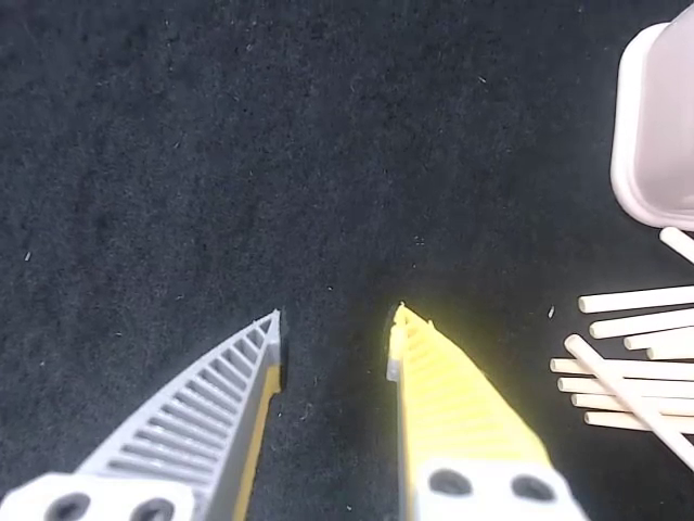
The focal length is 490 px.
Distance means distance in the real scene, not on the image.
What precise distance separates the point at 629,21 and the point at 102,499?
213mm

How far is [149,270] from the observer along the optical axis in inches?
6.67

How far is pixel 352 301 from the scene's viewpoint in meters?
0.168

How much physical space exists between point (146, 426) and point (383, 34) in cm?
15.2

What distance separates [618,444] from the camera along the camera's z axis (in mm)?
163

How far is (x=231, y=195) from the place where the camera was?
0.172m

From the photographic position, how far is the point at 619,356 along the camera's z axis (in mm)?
166

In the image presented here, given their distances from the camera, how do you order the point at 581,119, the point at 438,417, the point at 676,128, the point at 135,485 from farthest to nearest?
1. the point at 581,119
2. the point at 676,128
3. the point at 438,417
4. the point at 135,485

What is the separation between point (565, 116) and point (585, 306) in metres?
0.067

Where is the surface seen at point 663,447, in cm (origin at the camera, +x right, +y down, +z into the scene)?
(10.8, 6.4, 16.2)

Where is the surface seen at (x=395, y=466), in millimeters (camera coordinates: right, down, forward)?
(20, 70, 163)

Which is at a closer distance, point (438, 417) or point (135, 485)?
point (135, 485)

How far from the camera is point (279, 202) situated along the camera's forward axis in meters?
0.172

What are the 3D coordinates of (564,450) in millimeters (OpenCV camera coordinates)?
(75, 65, 163)

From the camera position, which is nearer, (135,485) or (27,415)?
(135,485)

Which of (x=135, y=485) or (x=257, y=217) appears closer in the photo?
(x=135, y=485)

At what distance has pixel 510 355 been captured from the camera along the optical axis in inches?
6.55

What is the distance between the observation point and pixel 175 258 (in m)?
0.170

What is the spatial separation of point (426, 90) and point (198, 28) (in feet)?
0.278

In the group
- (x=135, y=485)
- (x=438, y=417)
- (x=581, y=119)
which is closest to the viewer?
(x=135, y=485)

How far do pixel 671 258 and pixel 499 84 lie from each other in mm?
84

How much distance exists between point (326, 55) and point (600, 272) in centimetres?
12.2

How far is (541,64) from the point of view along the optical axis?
0.177 m
